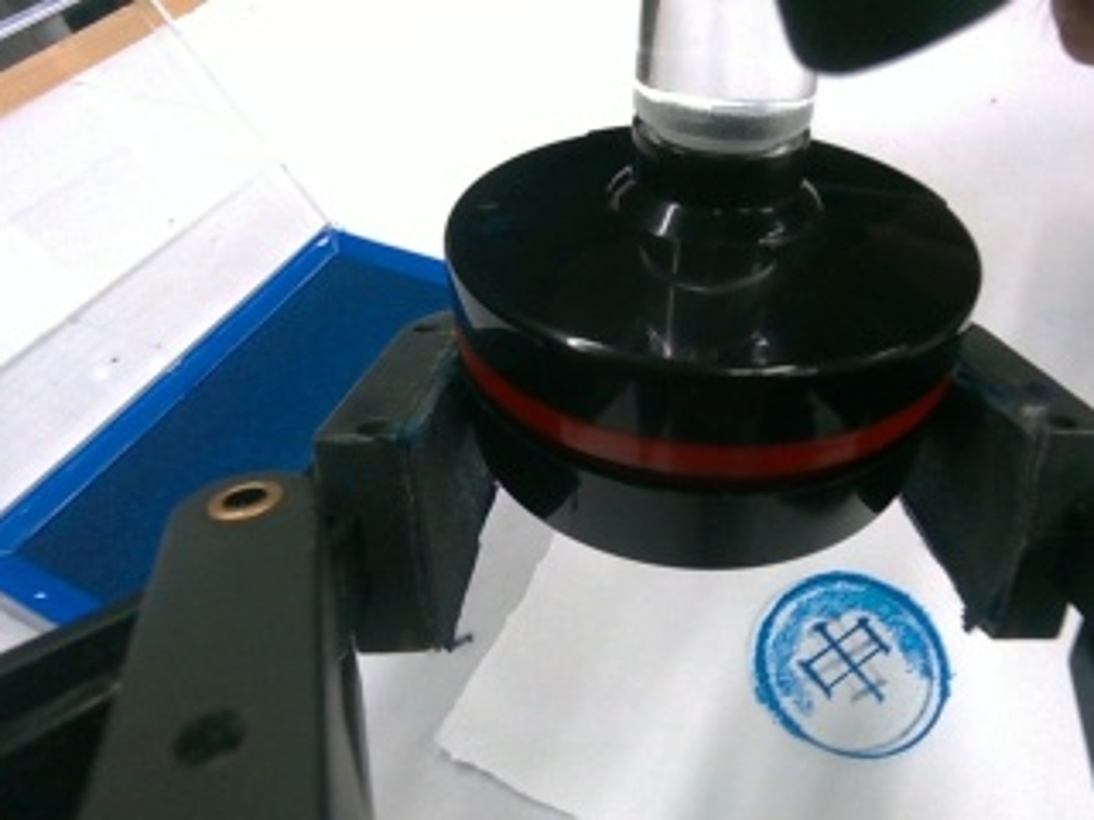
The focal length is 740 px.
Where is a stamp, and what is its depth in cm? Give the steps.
Location: (852, 674)
Endpoints: (759, 624), (940, 705)
Size in pixels = √((940 - 759)² + (705 - 624)²) = 198 px
Physical size ≈ 4.0 cm
Distance = focal length · physical size / size in pixels = 740 · 4.0 / 198 = 14.9 cm
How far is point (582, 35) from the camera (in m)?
0.354
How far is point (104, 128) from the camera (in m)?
0.328
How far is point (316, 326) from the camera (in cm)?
21.6
